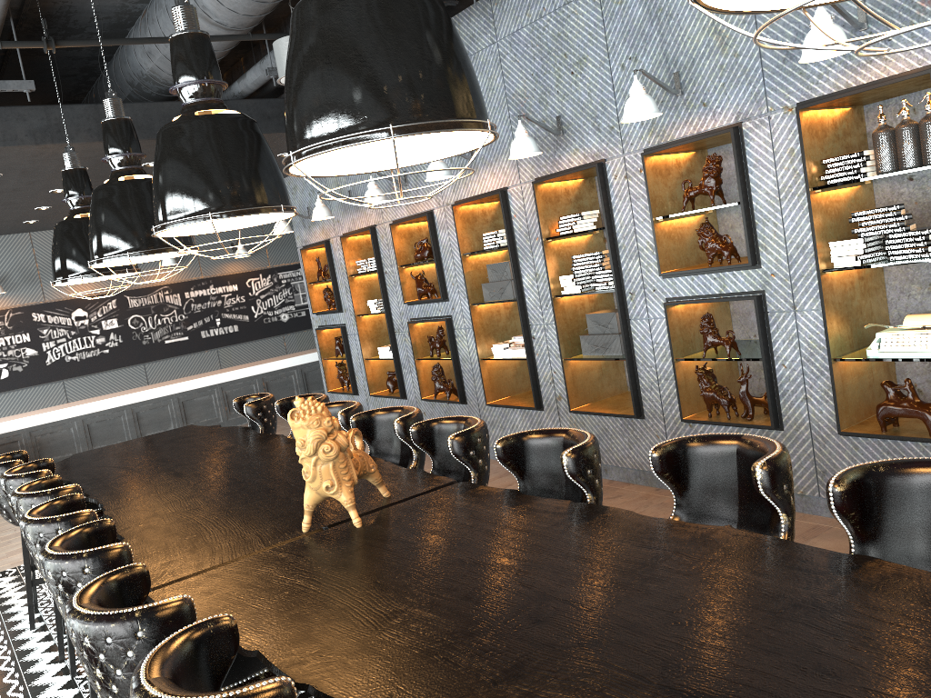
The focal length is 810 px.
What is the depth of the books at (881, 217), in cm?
423.8
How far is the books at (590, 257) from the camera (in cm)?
604.1
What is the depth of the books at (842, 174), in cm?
433.2
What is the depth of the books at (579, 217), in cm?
610.3
